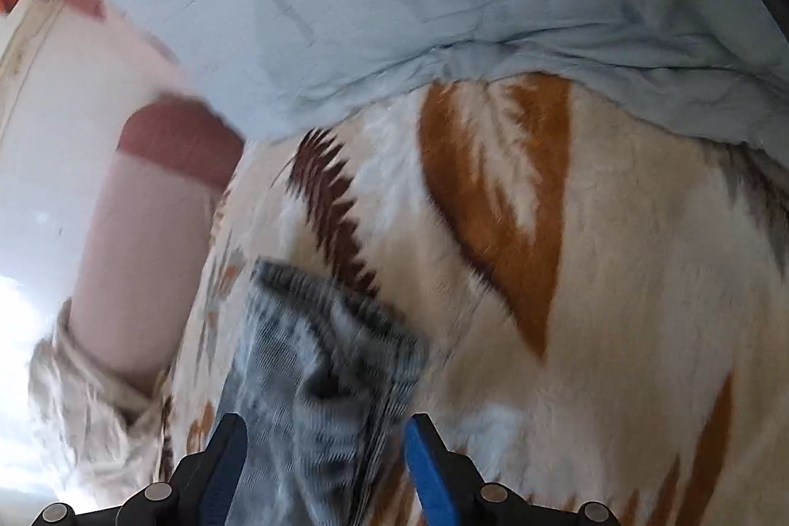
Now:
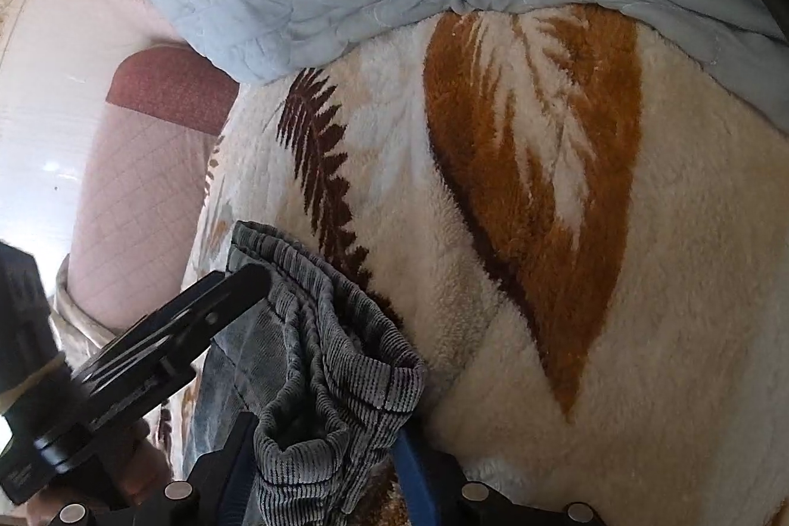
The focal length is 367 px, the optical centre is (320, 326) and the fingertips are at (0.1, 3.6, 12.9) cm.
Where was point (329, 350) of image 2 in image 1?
[346, 341]
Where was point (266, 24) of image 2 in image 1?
[281, 88]
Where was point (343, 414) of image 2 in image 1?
[362, 385]
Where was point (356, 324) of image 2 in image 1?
[368, 321]
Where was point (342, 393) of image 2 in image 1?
[360, 369]
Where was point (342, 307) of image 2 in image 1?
[356, 311]
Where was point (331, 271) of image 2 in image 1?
[343, 290]
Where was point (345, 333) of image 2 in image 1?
[361, 330]
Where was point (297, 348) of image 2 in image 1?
[322, 342]
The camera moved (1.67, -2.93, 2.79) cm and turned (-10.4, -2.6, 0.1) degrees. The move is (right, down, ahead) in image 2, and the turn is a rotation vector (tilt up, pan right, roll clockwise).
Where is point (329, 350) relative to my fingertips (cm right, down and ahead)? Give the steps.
In image 1: (346, 341)
Lens distortion: small
Corrected for the turn = (346, 341) rotated by (10.4, 2.6, -0.1) degrees = (363, 274)
Shift in y = 274 − 350 = -76 px
Pixels from centre = 274 − 326 = -52 px
Depth = (focal length × move down − pixels from centre × move ahead) / shift = (367 × (-2.93) − (-52) × 2.79) / (-76) = (-1075.31 − (-145.08)) / (-76) = -930.23 / (-76) = 12.2 cm
Right of the camera = (x − centre x) × depth / focal length = (329 − 320) × 12.2 / 367 = 0.3 cm
Down from the camera = (y − centre y) × depth / focal length = (350 − 326) × 12.2 / 367 = 0.8 cm
From the fingertips = (right, down, depth) − fingertips = (0.3, 0.8, 12.2) − (0.1, 3.6, 12.9) = (0.2, -2.8, -0.7) cm
Would closing now pinch that exact spot? no
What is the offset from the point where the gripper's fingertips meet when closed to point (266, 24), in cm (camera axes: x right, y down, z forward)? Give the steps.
In image 1: (281, 88)
Lens distortion: too large to triangulate
Depth by eye ≈ 19.1 cm
Right of the camera ≈ -3.8 cm
Down from the camera ≈ -21.3 cm
From the fingertips = (right, down, depth) − fingertips = (-3.8, -21.3, 19.1) − (0.1, 3.6, 12.9) = (-3.9, -24.9, 6.2) cm
Would closing now pinch that exact spot? no
